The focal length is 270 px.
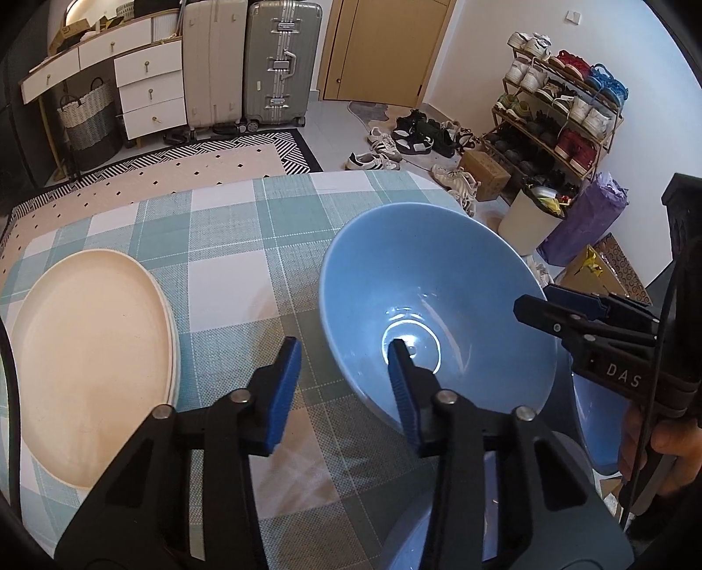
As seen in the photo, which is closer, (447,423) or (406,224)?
(447,423)

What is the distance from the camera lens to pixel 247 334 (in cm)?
23.6

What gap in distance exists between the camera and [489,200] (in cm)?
167.0

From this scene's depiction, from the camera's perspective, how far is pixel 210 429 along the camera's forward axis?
0.06 meters

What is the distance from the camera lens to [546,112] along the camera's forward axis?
51.68 inches

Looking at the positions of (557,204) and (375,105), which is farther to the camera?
(375,105)

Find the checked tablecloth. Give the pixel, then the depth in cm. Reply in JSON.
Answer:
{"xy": [228, 228], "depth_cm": 30.3}

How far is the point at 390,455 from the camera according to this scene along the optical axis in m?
0.19

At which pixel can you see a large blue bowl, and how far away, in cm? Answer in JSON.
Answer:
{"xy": [421, 285], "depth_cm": 26.3}

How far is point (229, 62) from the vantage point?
113.2cm

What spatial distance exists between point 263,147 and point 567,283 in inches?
76.87

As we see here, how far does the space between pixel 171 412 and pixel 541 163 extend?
232.8 cm

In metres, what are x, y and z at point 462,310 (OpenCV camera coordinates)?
(0.121, 0.037, 0.256)

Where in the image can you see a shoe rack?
[566,114]

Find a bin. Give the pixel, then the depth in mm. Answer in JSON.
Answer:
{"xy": [533, 219], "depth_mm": 1196}

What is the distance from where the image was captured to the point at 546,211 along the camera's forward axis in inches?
44.16

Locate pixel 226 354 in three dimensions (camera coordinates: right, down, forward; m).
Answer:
(-0.110, 0.073, 0.219)

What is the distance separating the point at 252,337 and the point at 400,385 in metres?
0.18

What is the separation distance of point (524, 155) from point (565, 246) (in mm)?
830

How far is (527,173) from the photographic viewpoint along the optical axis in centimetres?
153.4

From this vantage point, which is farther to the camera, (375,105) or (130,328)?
(375,105)
